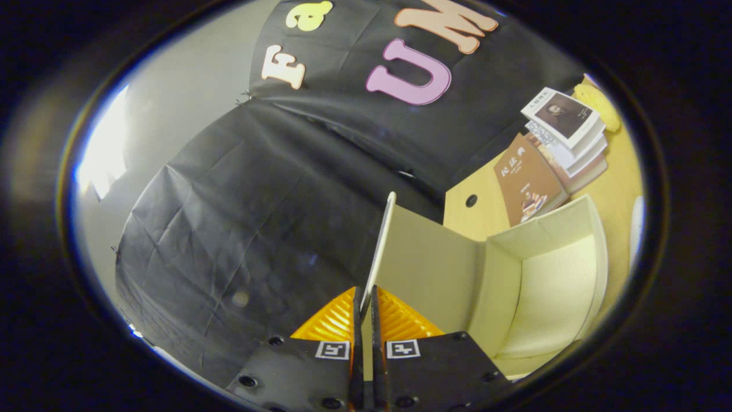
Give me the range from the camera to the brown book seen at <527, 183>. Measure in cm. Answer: 32.9 cm
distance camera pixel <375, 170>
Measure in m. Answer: 0.823 m
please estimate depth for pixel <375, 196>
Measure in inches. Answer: 31.4 in
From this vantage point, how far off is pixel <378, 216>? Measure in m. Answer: 0.746 m
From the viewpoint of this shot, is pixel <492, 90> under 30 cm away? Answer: no
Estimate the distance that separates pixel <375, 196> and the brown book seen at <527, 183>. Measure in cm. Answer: 57.8 cm
